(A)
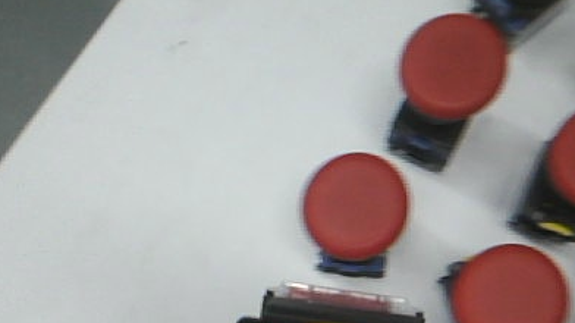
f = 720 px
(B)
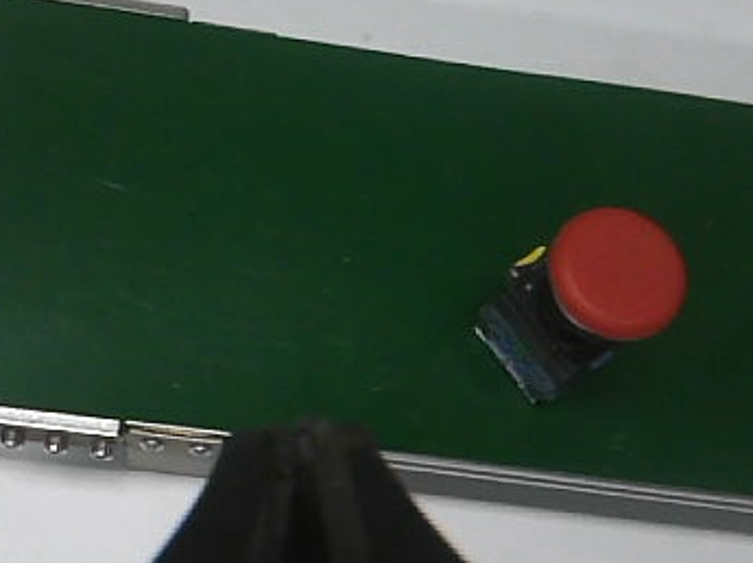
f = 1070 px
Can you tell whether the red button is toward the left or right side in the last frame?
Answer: right
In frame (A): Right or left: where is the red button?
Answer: right
